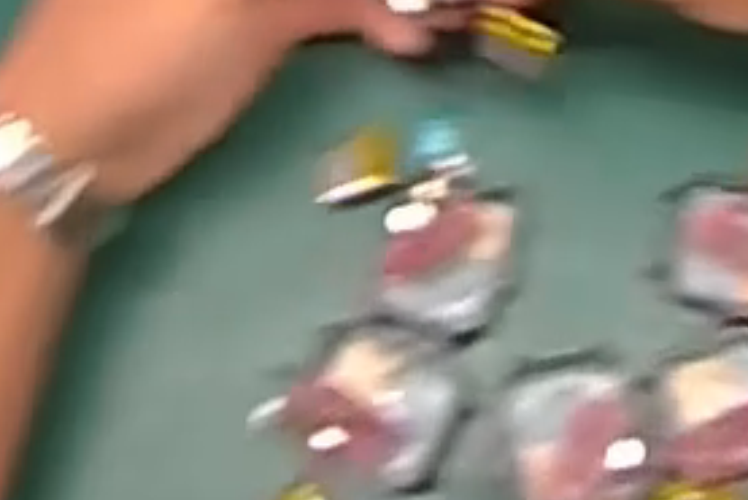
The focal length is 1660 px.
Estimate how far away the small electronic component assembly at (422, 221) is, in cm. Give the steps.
Endpoints: (436, 118), (436, 331)
Actual span ≈ 6.1 cm
Span in pixels = 331 - 118 = 213 px
Depth = focal length · actual span / span in pixels = 1660 · 6.1 / 213 = 47.5 cm
